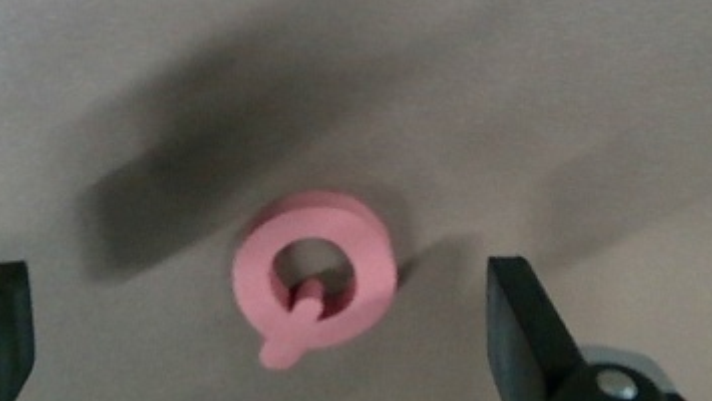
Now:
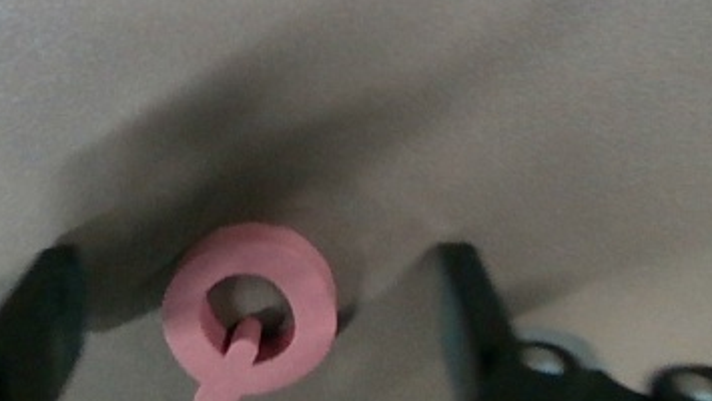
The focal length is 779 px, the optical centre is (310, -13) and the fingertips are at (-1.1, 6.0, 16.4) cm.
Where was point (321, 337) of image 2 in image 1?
[382, 293]
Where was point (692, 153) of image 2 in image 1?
[710, 120]
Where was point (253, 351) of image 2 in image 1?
[318, 309]
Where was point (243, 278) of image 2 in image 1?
[307, 242]
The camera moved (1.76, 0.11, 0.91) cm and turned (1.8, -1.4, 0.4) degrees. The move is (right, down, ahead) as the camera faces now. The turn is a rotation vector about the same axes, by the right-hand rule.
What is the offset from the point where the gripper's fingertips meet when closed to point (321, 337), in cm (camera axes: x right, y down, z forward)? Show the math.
Match in image 1: (382, 293)
Lens distortion: small
Without the rotation = (382, 293) rotated by (-1.8, 1.4, -0.4) degrees = (405, 322)
Parallax in x = 405 - 321 = 84 px
Pixels from centre = 405 - 310 = 95 px
Depth = (focal length * move right - pixels from centre * move ahead) / parallax = (779 * 1.76 - 95 * 0.91) / 84 = (1371.04 - 86.45) / 84 = 1284.59 / 84 = 15.3 cm
Right of the camera = (x - centre x) * depth / focal length = (321 - 310) * 15.3 / 779 = 0.2 cm
Down from the camera = (y - centre y) * depth / focal length = (337 - (-13)) * 15.3 / 779 = 6.9 cm
Offset = (right, down, depth) - fingertips = (0.2, 6.9, 15.3) - (-1.1, 6.0, 16.4) = (1.3, 0.9, -1.1) cm
Would the fingertips close on that exact spot? yes
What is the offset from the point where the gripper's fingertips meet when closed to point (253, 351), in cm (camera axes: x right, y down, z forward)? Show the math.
Match in image 1: (318, 309)
Lens distortion: small
Without the rotation = (318, 309) rotated by (-1.8, 1.4, -0.4) degrees = (340, 338)
Parallax in x = 340 - 253 = 87 px
Pixels from centre = 340 - 310 = 30 px
Depth = (focal length * move right - pixels from centre * move ahead) / parallax = (779 * 1.76 - 30 * 0.91) / 87 = (1371.04 - 27.3) / 87 = 1343.74 / 87 = 15.4 cm
Right of the camera = (x - centre x) * depth / focal length = (253 - 310) * 15.4 / 779 = -1.1 cm
Down from the camera = (y - centre y) * depth / focal length = (351 - (-13)) * 15.4 / 779 = 7.2 cm
Offset = (right, down, depth) - fingertips = (-1.1, 7.2, 15.4) - (-1.1, 6.0, 16.4) = (0.0, 1.2, -1.0) cm
Would the fingertips close on that exact spot? maybe
